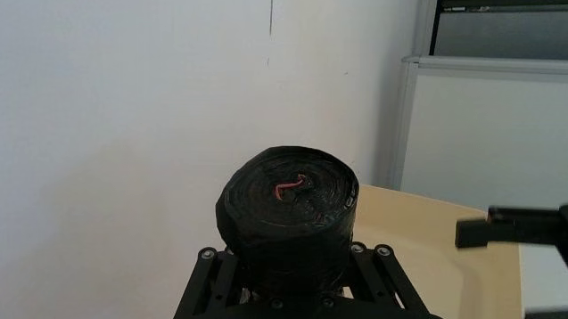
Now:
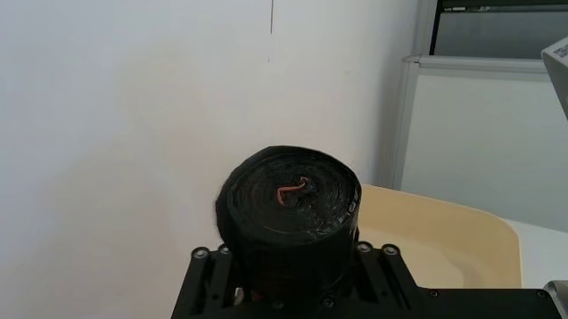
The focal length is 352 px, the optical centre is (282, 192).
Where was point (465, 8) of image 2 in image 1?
[464, 8]
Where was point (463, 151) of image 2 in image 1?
[462, 151]
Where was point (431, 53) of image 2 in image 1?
[430, 53]
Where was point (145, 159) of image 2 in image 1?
[144, 160]
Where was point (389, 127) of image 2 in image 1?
[388, 127]
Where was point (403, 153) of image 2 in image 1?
[403, 153]
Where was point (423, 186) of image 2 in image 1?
[423, 186]
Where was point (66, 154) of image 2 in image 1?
[65, 156]
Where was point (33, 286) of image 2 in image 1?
[32, 288]
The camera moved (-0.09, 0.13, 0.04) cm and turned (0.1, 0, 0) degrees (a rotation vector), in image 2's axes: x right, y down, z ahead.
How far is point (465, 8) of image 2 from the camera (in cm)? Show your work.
Match in image 1: (464, 8)
Lens distortion: small
With the camera's turn undone = (464, 8) rotated by (-0.1, 0, 0) degrees = (464, 9)
Shift in x = 464 - 465 = -1 px, too small to triangulate
Depth ≈ 67.0 cm
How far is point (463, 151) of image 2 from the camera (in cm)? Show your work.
Match in image 1: (462, 151)
Lens distortion: small
With the camera's turn undone = (462, 151) rotated by (-0.1, 0, 0) degrees = (462, 152)
Shift in x = 462 - 463 = -1 px, too small to triangulate
Depth ≈ 64.0 cm
